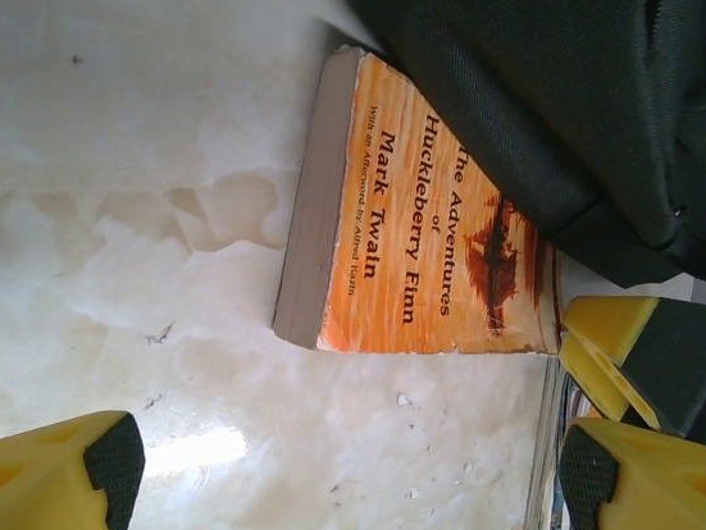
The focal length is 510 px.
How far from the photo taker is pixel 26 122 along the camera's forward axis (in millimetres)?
126

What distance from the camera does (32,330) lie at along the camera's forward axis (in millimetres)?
133

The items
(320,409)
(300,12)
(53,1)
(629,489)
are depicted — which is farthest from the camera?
(320,409)

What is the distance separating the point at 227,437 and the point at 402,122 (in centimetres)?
13.1

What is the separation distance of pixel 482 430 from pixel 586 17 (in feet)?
0.741

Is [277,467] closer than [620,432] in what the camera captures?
No

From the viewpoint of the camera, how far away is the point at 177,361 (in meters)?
0.162

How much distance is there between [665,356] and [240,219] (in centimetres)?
18.5

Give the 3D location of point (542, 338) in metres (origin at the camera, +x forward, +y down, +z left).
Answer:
(0.267, 0.039, -0.100)

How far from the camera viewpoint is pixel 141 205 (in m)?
0.148

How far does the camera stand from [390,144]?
0.184 meters

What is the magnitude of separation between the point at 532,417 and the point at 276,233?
0.241 metres

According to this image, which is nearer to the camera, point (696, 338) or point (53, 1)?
point (53, 1)

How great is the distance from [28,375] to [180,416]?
0.048 metres

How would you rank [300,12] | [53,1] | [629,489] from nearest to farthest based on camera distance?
1. [629,489]
2. [53,1]
3. [300,12]

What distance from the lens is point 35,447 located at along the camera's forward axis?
75 mm

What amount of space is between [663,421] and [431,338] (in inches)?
4.01

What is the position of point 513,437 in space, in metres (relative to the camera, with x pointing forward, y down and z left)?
(0.321, 0.109, -0.101)

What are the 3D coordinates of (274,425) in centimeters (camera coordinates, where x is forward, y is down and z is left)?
(19.2, 6.1, 3.0)

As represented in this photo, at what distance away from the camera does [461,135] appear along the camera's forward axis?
8.12 inches

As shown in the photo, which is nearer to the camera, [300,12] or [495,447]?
[300,12]

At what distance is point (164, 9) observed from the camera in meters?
0.145

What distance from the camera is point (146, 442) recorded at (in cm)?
15.8
